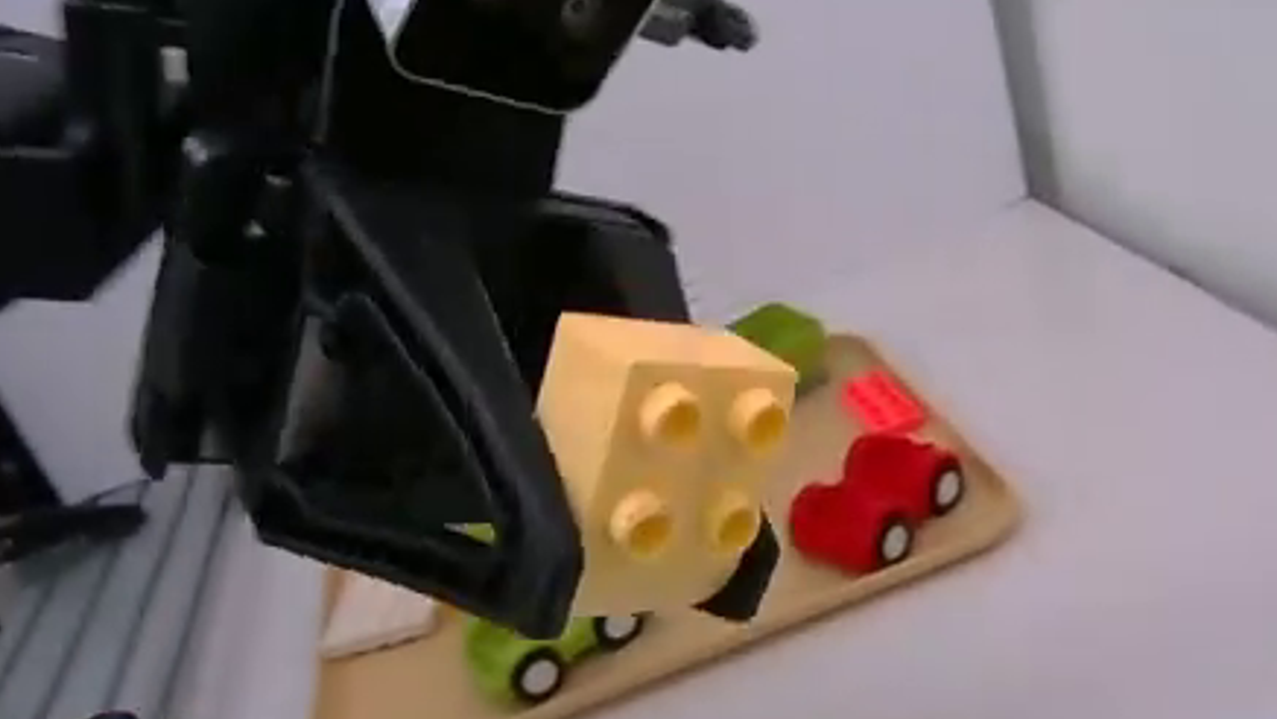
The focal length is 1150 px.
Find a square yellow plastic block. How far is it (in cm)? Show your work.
Position in the image: (664, 469)
Endpoints: (645, 616), (673, 322)
Size in the image = √((673 - 645)² + (616 - 322)²) = 295 px
Physical size ≈ 4.3 cm
Distance from the camera = focal length · physical size / size in the image = 1150 · 4.3 / 295 = 16.8 cm
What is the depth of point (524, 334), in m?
0.231
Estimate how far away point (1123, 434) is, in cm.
62.6
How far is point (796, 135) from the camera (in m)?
0.875
